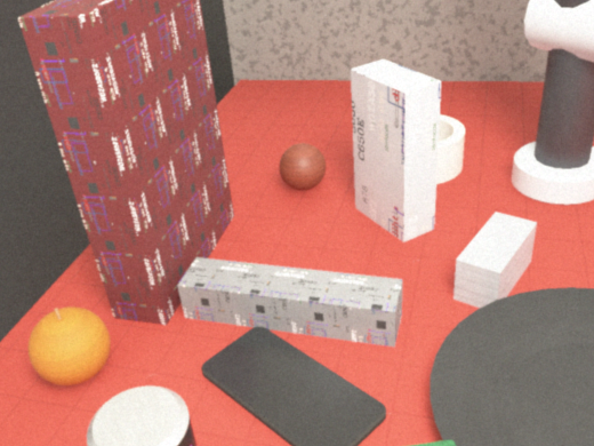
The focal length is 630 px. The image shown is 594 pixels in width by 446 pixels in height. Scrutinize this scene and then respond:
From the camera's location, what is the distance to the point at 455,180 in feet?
2.503

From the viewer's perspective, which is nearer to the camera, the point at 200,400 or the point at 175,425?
the point at 175,425

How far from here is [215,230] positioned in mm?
680

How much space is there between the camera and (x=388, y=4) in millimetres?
989

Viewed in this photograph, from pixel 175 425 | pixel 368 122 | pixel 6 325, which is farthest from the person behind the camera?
pixel 6 325

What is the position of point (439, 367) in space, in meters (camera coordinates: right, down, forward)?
(0.110, 0.112, 0.489)

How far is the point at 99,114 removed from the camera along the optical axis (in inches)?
18.52

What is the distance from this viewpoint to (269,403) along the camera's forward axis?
0.483 meters

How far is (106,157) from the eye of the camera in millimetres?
491

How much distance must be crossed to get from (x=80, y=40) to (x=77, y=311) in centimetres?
21.8

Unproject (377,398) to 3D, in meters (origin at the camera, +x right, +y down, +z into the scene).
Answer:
(0.062, 0.137, 0.490)

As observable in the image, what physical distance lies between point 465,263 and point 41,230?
2.316 ft

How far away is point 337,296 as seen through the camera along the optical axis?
0.534m

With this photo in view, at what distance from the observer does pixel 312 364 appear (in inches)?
20.26

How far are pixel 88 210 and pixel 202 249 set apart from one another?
15.1 centimetres

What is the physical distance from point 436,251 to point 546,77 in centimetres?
21.5

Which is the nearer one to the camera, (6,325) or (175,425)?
(175,425)
